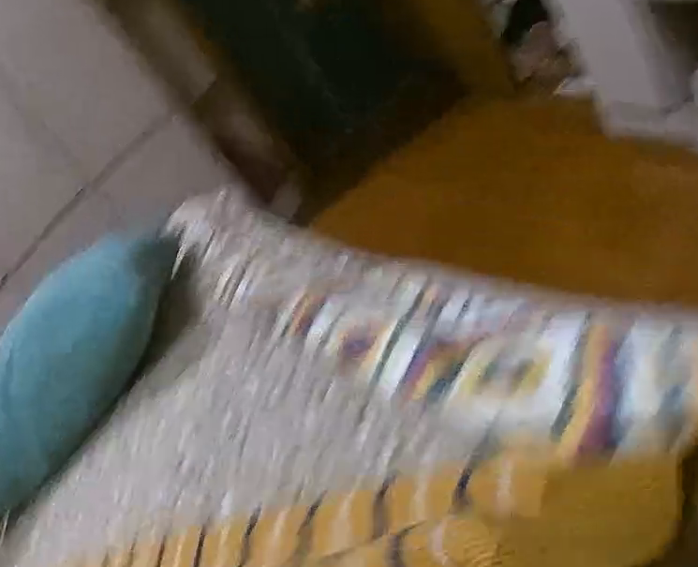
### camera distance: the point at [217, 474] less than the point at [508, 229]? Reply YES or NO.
YES

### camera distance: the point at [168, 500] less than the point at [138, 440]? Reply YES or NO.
YES

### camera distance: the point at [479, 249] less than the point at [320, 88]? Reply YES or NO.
YES

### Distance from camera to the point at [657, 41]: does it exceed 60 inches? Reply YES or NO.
NO

